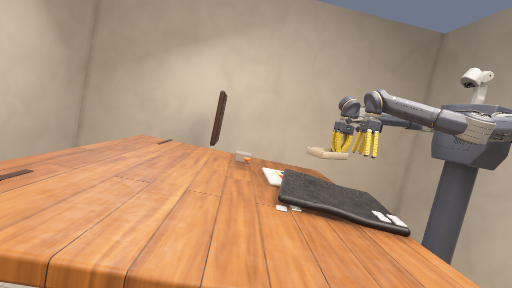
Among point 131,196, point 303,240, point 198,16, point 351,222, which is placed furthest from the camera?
point 198,16

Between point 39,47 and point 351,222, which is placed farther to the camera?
point 39,47

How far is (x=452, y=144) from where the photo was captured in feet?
4.556

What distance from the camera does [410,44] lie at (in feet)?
11.497

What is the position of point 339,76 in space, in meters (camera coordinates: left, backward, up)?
(-1.098, -3.493, 0.888)

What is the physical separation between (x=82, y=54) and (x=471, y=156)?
3.804m

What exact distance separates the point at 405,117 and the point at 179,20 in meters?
3.090

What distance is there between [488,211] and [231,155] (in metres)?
2.435

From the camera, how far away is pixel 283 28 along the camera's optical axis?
3388 mm

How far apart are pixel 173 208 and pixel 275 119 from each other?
2817 mm

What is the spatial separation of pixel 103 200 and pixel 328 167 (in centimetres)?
321.3

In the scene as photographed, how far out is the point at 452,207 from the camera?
1.387 m

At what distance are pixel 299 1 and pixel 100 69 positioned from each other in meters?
2.639

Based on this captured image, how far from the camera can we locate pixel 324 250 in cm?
71.6

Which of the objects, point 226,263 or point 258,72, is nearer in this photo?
point 226,263

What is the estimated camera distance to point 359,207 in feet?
3.689

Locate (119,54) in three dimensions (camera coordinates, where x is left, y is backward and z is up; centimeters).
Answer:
(169.8, -330.4, 111.3)

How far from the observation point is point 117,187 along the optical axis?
2.782 feet

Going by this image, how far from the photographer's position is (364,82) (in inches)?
138.63

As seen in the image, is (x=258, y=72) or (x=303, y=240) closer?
(x=303, y=240)

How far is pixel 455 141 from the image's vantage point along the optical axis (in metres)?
1.376

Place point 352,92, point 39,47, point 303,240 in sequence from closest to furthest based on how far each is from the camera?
point 303,240 → point 39,47 → point 352,92

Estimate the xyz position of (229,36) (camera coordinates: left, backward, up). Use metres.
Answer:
(0.335, -3.359, 1.360)
